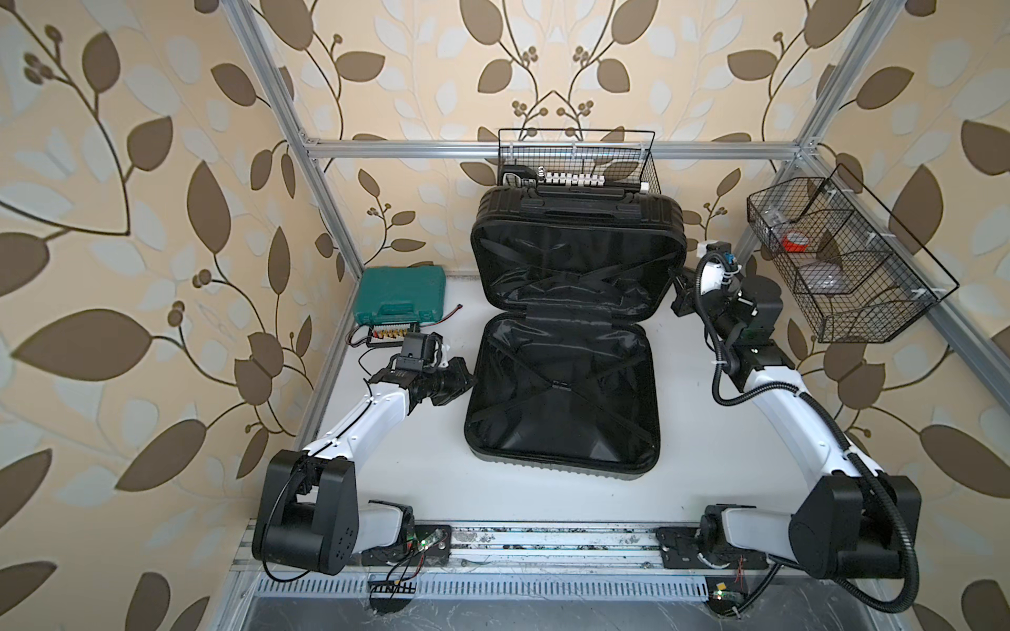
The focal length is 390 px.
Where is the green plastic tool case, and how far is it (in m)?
(385, 295), 1.133 m
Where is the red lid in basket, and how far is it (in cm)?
(797, 242), 82.7 cm
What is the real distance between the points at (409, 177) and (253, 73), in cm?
36.7
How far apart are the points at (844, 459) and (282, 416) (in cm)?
101.1
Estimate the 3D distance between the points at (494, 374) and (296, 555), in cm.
61.4
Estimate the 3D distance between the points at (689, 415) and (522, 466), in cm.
43.4
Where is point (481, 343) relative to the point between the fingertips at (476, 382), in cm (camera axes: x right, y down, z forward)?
0.5, -8.3, 6.8
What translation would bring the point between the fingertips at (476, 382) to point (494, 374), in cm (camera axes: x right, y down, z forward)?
3.4, 0.2, 11.6
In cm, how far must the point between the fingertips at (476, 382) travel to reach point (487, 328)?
16.1
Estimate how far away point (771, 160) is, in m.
0.977
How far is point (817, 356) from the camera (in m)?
0.917
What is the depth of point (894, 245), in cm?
70.3
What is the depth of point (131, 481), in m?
0.547
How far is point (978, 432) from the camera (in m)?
0.586
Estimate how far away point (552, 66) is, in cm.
81.5
